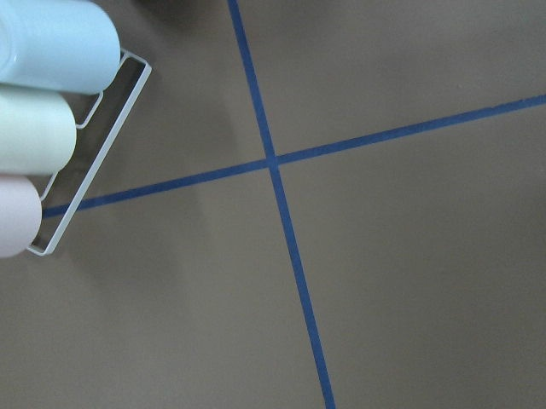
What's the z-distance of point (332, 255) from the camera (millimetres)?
It's 410 mm away.
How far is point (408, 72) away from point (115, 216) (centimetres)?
approx 34.1 cm
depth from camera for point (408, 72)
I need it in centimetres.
It's roughly 41.3 cm from the lens.
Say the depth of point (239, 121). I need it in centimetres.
The depth is 41.5 cm.
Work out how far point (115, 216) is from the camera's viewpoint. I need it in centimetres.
41.4 cm.
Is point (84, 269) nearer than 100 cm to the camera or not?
yes
